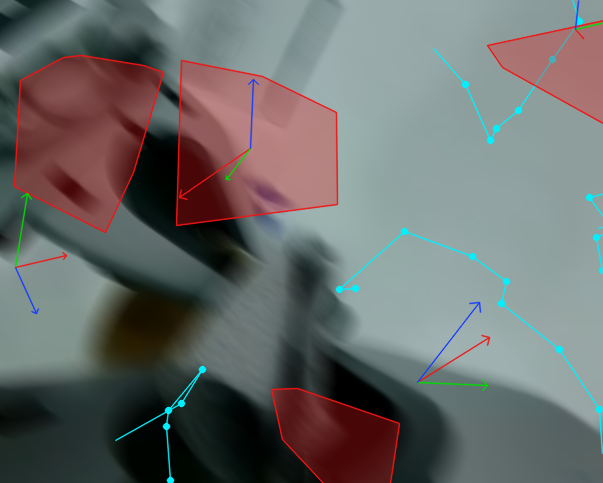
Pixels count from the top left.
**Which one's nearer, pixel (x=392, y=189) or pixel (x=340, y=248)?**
That would be pixel (x=392, y=189).

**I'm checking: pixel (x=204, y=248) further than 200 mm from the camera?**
no

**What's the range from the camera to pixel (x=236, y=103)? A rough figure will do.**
Close to 523 mm.

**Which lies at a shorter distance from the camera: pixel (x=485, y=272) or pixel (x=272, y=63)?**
It looks like pixel (x=485, y=272) is nearer.

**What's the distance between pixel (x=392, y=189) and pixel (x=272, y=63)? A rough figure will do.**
Straight line: 422 mm.

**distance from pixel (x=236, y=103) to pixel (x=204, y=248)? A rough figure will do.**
Around 529 mm, point to point.

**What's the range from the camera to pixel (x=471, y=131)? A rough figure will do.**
221 mm or so.

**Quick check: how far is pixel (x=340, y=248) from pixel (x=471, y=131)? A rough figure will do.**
I get 209 mm.

